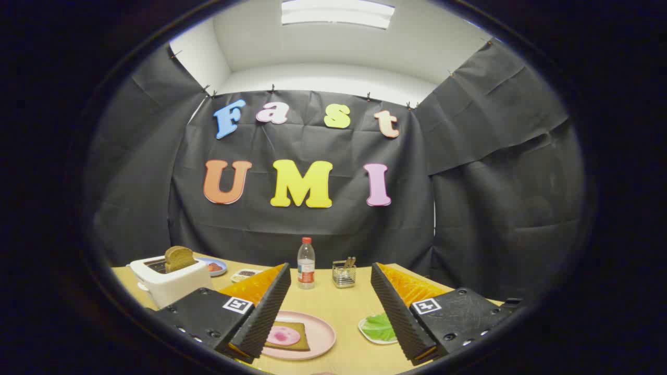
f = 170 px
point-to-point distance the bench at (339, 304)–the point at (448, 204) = 941mm
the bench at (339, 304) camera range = 388mm
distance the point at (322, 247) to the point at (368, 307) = 565mm
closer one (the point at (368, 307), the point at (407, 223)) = The point at (368, 307)
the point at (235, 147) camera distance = 905mm
